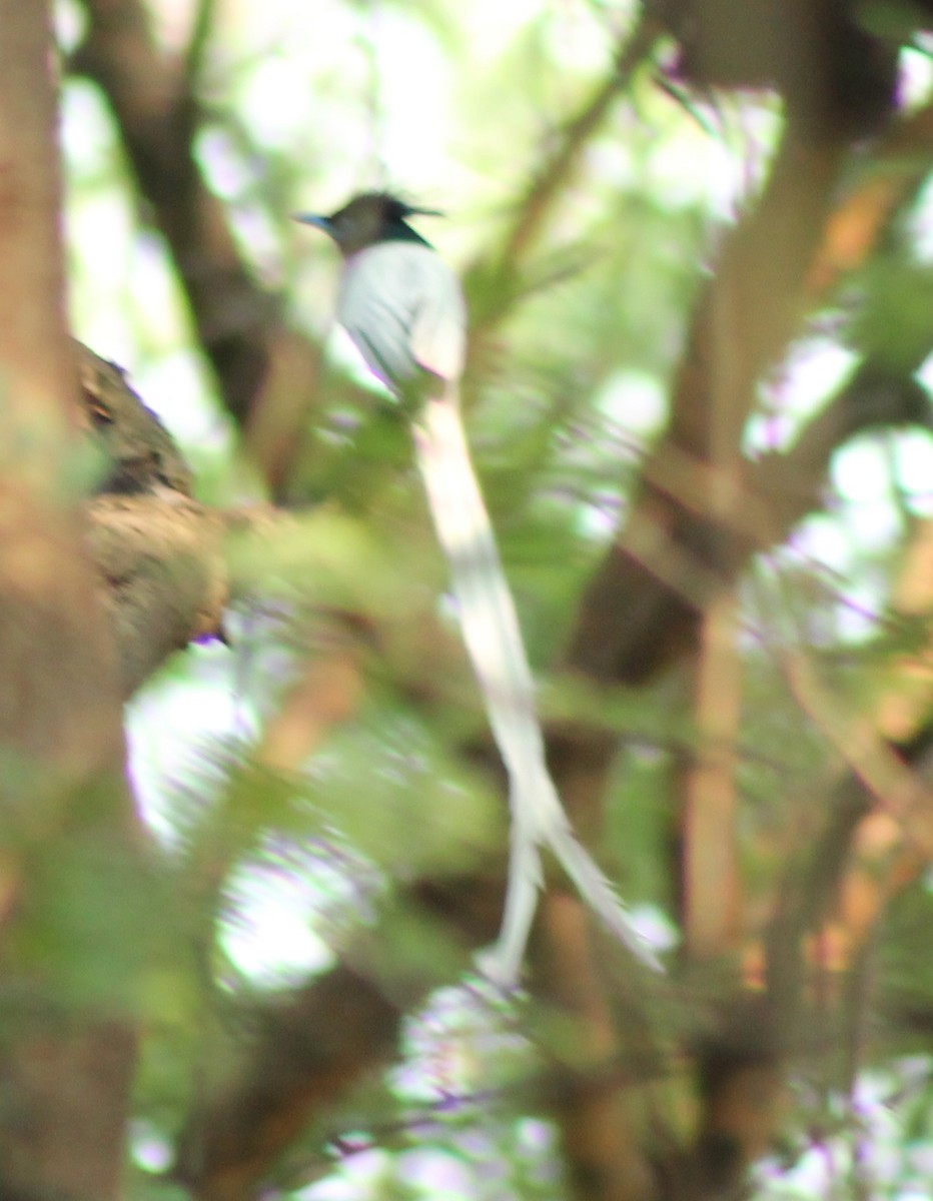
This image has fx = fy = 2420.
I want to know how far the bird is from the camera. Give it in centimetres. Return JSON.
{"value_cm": 109.7}
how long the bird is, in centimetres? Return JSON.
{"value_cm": 36.5}
